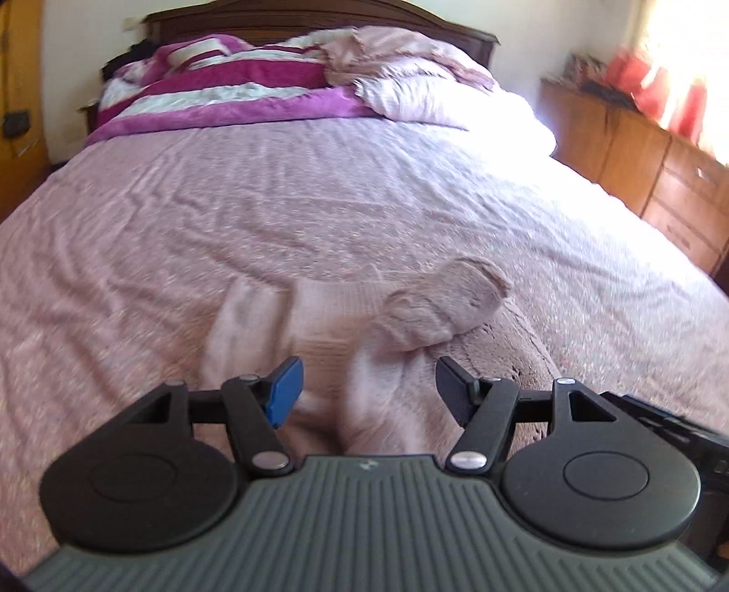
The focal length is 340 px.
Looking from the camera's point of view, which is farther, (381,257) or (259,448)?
(381,257)

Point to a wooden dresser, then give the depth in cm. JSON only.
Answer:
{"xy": [647, 150], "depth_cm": 120.7}

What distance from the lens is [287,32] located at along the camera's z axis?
4.751 ft

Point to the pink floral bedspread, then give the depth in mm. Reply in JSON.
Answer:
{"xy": [228, 219], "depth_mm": 439}

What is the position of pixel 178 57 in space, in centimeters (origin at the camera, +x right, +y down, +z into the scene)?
(-91.0, -106.5, 116.3)

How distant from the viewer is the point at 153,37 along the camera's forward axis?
124.9cm

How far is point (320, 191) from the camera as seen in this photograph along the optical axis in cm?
53.5

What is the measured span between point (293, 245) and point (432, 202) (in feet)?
0.877

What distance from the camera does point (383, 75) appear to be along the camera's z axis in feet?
3.313

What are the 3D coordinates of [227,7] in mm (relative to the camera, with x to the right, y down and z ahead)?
(-771, -1481, 1267)

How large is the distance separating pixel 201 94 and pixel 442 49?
39.03 inches

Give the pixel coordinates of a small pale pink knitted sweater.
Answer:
(346, 314)

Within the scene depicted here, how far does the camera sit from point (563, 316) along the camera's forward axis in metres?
0.338

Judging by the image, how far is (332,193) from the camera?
530mm

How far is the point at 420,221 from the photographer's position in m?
0.473

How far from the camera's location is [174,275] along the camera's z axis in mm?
328

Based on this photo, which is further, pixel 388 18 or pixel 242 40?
pixel 388 18

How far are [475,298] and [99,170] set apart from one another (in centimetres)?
87.0

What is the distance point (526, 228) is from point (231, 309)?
479 millimetres

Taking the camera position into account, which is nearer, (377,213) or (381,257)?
(381,257)
